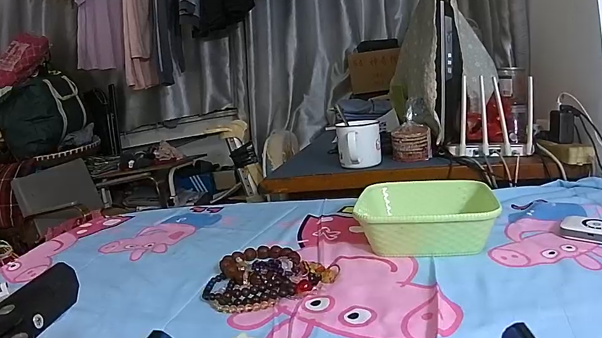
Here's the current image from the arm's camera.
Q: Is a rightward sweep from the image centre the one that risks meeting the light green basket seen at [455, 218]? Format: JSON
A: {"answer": "yes"}
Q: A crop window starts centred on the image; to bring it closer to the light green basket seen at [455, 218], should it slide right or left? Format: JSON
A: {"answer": "right"}
